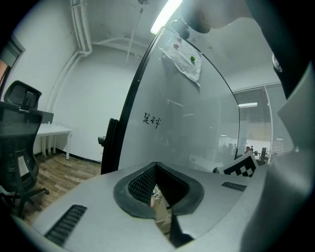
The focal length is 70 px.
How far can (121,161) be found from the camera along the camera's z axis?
162 mm

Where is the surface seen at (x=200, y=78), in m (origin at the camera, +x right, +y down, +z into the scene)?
(0.214, -0.229, 0.286)

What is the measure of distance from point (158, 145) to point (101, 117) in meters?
1.94

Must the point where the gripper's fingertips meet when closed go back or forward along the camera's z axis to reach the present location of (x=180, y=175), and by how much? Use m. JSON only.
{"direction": "back", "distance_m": 0.042}

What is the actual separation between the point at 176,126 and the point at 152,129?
0.261 ft

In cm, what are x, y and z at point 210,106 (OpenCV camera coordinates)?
(26.5, -9.7, 31.0)

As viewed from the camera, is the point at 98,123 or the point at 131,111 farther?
the point at 98,123

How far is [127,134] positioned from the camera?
16.9cm

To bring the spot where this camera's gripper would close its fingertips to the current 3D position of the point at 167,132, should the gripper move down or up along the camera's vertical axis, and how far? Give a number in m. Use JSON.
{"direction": "up", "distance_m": 0.033}

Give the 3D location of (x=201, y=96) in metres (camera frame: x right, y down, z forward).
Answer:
(0.196, -0.126, 0.280)

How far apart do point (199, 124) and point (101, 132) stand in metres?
2.02

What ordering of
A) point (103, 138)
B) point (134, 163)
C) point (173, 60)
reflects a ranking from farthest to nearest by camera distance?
point (173, 60)
point (134, 163)
point (103, 138)

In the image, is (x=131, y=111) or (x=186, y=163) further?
(x=186, y=163)

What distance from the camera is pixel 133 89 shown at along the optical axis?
0.17 metres

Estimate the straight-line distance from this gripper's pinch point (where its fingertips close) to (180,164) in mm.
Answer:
161

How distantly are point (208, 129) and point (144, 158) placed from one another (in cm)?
30.2

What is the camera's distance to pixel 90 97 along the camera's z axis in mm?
1412

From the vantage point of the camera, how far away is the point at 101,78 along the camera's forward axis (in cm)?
148.7

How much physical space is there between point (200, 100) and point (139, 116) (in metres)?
0.27

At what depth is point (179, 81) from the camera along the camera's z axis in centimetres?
23.1

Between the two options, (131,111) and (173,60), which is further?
(173,60)

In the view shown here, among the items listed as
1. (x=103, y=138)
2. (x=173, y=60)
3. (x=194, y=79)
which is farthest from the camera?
(x=194, y=79)

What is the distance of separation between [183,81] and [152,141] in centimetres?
23.9

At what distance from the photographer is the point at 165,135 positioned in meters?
0.21

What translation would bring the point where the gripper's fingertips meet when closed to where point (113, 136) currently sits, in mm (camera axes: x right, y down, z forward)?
(-103, -28, 39)

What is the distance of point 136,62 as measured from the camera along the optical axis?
6.157 ft

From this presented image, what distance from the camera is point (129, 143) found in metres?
0.17
